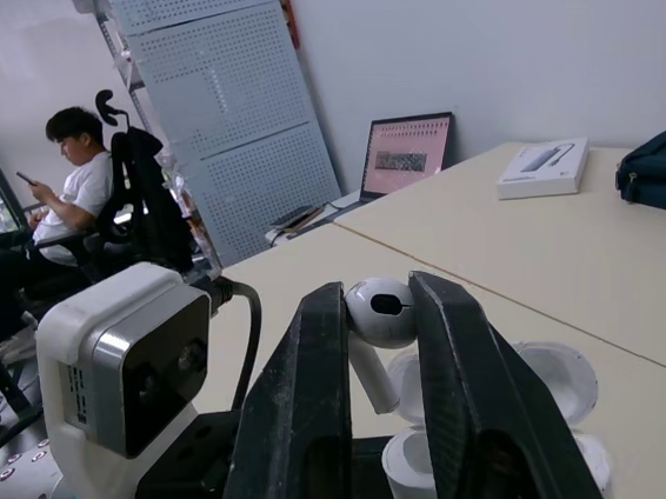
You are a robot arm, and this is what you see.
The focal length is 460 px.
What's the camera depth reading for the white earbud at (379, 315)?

Approximately 9.3cm

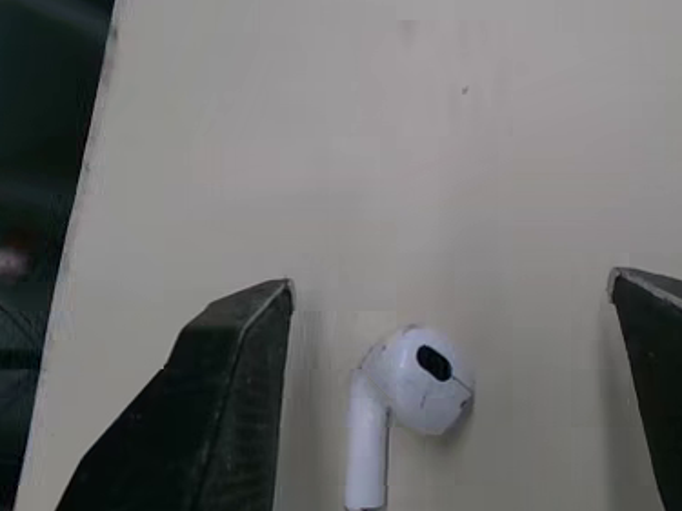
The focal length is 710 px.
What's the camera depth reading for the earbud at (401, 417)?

Approximately 10.9cm

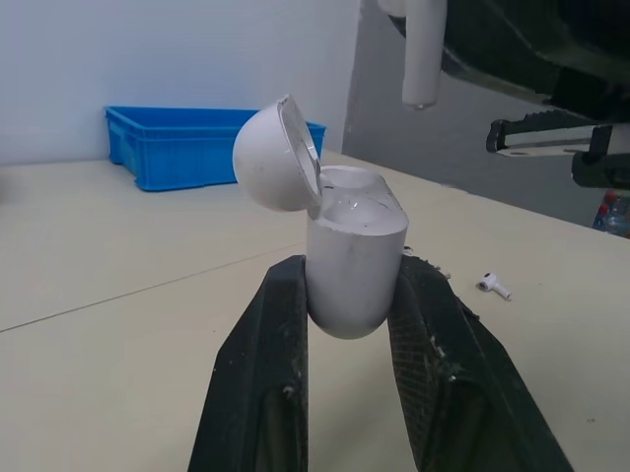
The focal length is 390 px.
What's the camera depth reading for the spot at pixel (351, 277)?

Approximately 7.6cm

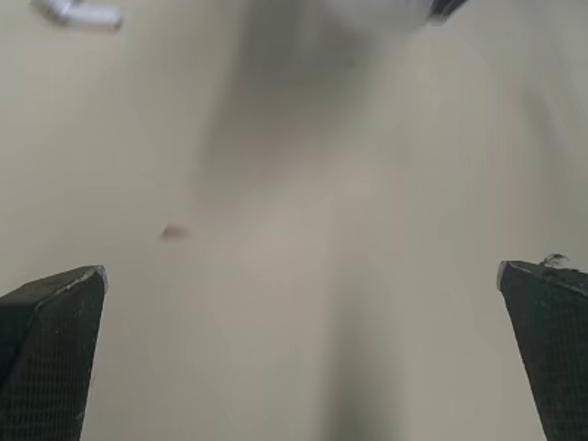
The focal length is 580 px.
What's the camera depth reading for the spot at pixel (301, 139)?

Approximately 19.3cm

